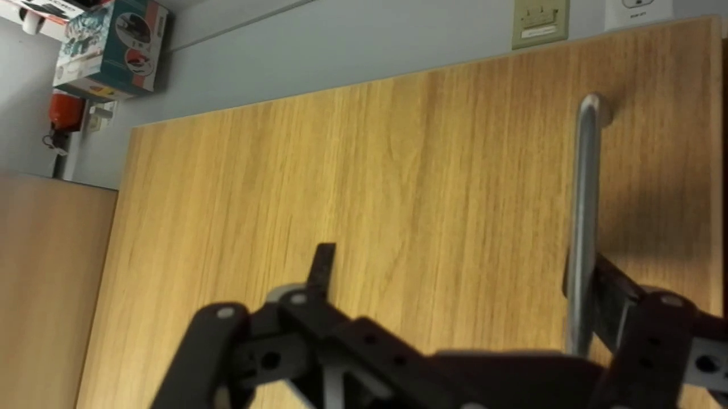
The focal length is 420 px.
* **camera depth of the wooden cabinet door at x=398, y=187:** 22 centimetres
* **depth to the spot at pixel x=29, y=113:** 139 centimetres
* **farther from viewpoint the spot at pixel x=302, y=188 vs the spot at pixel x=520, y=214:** the spot at pixel x=302, y=188
